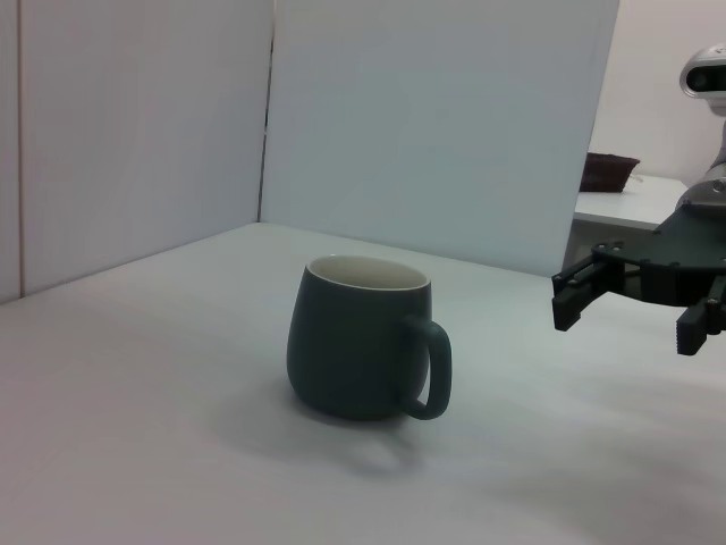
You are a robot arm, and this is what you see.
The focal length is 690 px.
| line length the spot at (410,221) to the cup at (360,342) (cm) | 48 |
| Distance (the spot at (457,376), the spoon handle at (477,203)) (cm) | not visible |
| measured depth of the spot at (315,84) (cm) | 87 |
